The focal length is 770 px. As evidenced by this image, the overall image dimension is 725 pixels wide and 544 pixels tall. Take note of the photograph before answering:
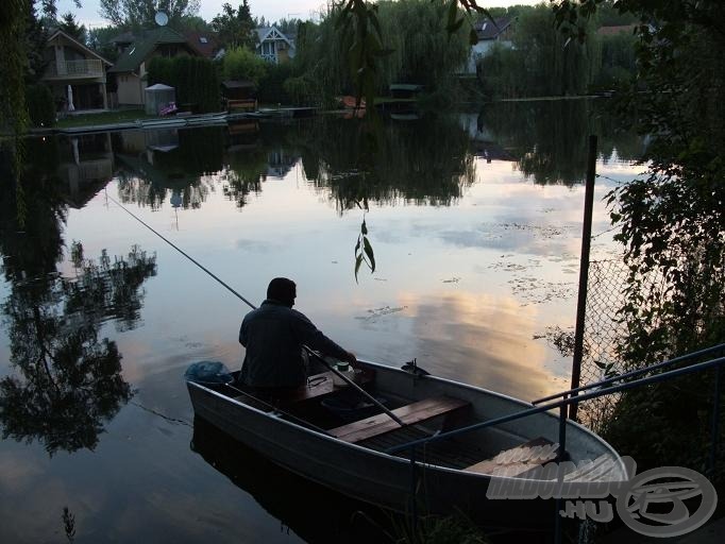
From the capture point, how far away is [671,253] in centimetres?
649

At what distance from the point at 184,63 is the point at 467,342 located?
161 ft

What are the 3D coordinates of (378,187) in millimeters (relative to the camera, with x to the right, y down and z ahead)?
(487, -2497, 22688)

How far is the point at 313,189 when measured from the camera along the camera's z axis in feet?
77.7

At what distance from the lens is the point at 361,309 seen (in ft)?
37.4

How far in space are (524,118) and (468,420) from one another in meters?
42.3

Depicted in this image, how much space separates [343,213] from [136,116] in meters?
40.6

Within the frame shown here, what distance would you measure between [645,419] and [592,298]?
4834mm

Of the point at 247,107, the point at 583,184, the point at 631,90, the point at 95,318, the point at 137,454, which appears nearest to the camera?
the point at 631,90

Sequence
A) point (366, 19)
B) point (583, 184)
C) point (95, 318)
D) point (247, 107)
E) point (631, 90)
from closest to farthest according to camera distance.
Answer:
point (366, 19), point (631, 90), point (95, 318), point (583, 184), point (247, 107)

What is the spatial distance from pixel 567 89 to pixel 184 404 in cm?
5324

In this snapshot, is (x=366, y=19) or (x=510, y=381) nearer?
(x=366, y=19)

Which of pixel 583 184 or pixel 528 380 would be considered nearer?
pixel 528 380

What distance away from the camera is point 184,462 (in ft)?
24.3

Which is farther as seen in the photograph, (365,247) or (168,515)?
(168,515)

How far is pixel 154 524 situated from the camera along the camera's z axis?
637 cm

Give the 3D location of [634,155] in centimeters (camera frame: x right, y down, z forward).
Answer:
(988, -423, 2792)

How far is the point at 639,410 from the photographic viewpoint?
5977mm

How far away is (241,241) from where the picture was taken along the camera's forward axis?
16.4 meters

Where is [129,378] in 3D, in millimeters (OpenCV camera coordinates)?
(-2832, 1297, 9320)

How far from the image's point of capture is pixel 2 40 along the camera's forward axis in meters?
4.56

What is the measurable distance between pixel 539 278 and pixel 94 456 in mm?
7738

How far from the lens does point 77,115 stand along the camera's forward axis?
54.3 m
